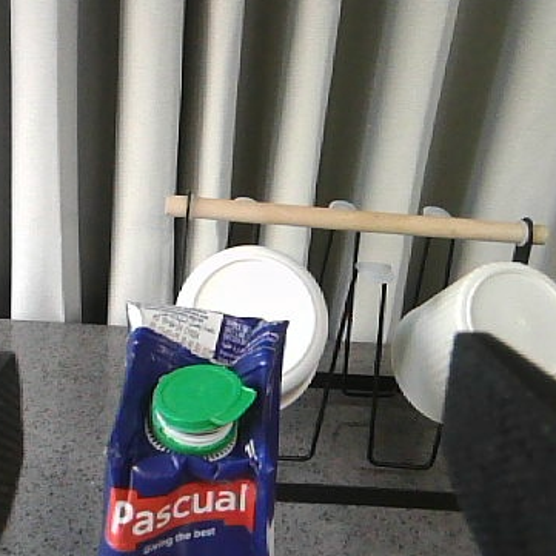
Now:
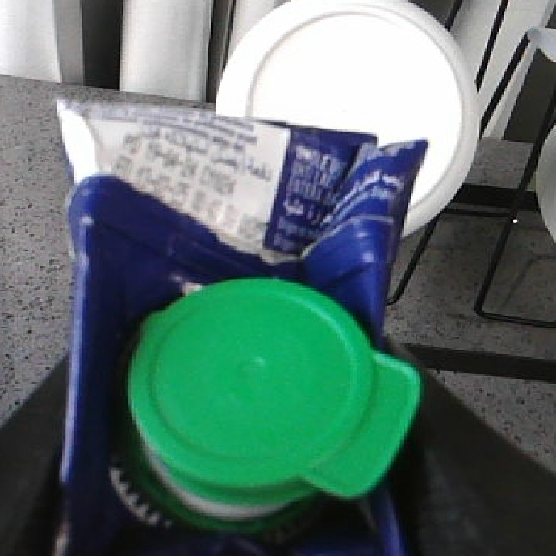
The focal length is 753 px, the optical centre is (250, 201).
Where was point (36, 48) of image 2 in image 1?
[47, 298]
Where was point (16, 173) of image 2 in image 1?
[35, 388]
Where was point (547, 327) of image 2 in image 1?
[418, 467]
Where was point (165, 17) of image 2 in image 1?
[141, 270]
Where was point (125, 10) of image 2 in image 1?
[112, 267]
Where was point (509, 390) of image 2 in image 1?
[393, 514]
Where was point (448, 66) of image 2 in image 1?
[305, 286]
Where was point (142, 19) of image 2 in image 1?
[125, 272]
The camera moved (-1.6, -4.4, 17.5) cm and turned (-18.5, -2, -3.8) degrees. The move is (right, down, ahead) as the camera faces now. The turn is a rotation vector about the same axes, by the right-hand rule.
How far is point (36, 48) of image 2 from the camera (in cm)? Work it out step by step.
Same point in image 1: (47, 298)
Lens distortion: small
Corrected for the turn = (47, 298) rotated by (18.5, 2, 3.8) degrees = (75, 40)
Parallax in x = 75 − 36 = 39 px
Pixels from centre = 75 − 250 = -175 px
Depth = (focal length × move right − pixels from centre × move ahead) ÷ parallax = (753 × (-1.6) − (-175) × 17.5) ÷ 39 = (-1204.8 − (-3062.5)) ÷ 39 = 1857.7 ÷ 39 = 47.6 cm
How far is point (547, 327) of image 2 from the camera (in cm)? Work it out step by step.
Same point in image 1: (418, 467)
Lens distortion: small
Corrected for the turn = (418, 467) rotated by (18.5, 2, 3.8) degrees = (426, 225)
Parallax in x = 426 − 547 = -121 px
Pixels from centre = 426 − 250 = 176 px
Depth = (focal length × move right − pixels from centre × move ahead) ÷ parallax = (753 × (-1.6) − 176 × 17.5) ÷ (-121) = (-1204.8 − 3080) ÷ (-121) = -4284.8 ÷ (-121) = 35.4 cm
